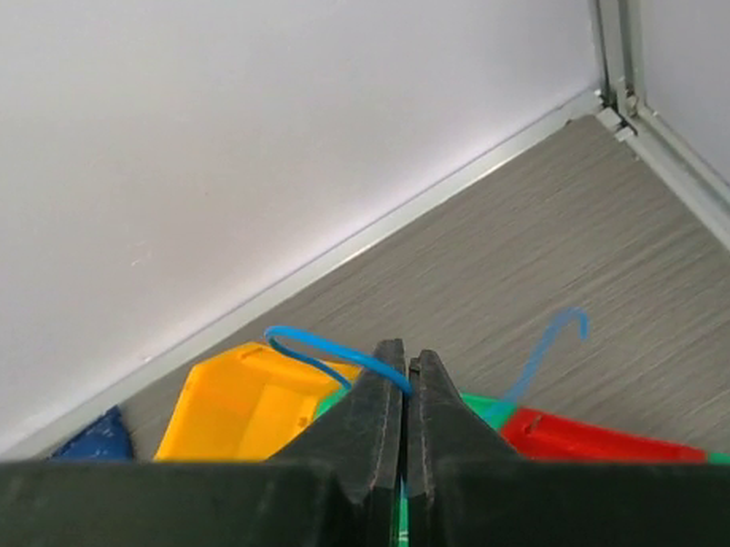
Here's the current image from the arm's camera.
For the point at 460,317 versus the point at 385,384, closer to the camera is the point at 385,384.
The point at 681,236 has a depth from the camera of 18.1 in.
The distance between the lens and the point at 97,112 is 17.0 in.
